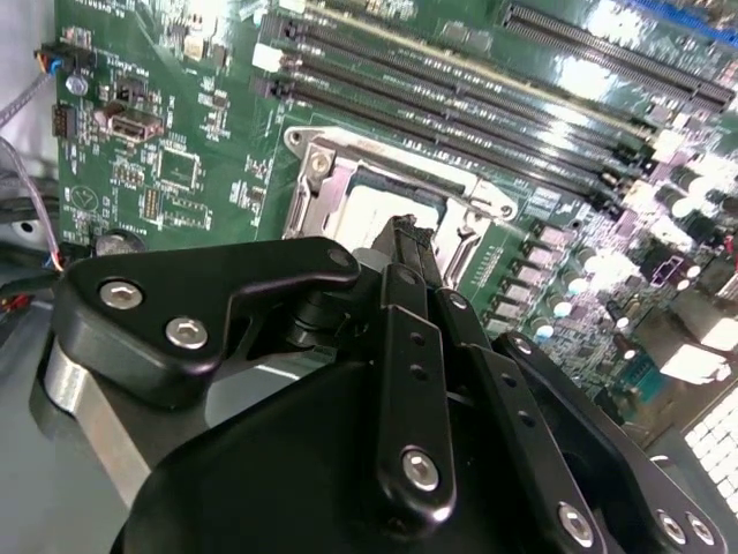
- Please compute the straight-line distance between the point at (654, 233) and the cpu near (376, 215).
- I'd say 0.124 meters.
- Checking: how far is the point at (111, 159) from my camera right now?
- Close to 0.194 meters.
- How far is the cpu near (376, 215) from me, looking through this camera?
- 0.193 meters, roughly.
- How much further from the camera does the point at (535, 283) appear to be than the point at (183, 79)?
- The point at (535, 283) is farther by 0.038 meters.
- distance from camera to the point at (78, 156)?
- About 0.194 meters.
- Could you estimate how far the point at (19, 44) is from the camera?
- 0.184 meters or so.
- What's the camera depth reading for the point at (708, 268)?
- Close to 0.206 meters.
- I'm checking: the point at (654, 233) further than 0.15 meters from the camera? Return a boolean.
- true
